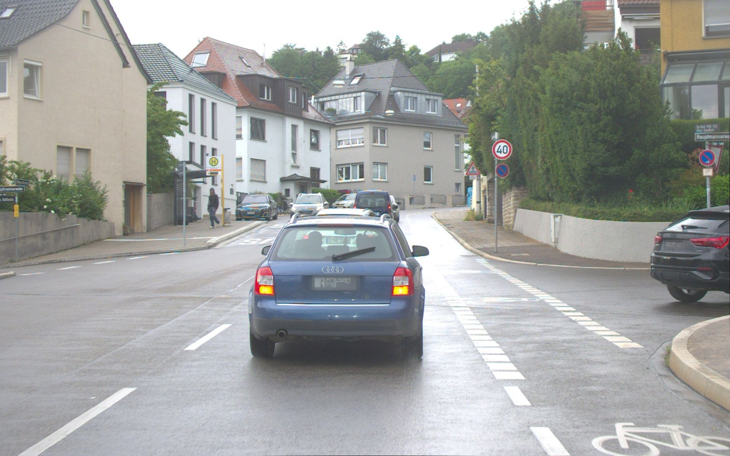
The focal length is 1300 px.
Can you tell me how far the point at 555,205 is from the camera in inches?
1787

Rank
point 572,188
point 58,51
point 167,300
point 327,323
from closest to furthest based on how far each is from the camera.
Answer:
point 327,323 → point 167,300 → point 572,188 → point 58,51

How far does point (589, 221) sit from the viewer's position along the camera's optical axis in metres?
36.5

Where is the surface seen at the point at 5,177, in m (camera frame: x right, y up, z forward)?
(-12.17, 1.55, 44.44)

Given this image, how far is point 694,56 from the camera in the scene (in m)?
40.0

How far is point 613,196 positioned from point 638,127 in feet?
11.3

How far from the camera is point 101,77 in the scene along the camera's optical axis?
51.4 meters

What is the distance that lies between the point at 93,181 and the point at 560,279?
24854 mm

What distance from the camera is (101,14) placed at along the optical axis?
5153cm

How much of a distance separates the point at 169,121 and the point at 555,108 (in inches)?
1174

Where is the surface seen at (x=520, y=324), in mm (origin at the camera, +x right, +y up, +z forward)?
(2112, -1349, 17454)

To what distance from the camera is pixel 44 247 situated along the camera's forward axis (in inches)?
1739

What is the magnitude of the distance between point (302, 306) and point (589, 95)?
1047 inches

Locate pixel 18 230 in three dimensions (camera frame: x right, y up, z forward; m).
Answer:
(-11.56, -0.25, 43.78)

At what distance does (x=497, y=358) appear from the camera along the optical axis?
1348 cm

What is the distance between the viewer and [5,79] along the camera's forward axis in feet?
165

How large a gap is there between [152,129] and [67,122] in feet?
30.7

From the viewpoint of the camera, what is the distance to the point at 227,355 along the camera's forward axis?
45.0ft

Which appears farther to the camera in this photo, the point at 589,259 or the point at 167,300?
the point at 589,259

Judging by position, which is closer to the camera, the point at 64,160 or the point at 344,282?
the point at 344,282

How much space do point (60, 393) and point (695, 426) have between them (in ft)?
16.8

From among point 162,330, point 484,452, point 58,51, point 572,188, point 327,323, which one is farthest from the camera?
point 58,51

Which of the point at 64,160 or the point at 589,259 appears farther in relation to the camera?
the point at 64,160
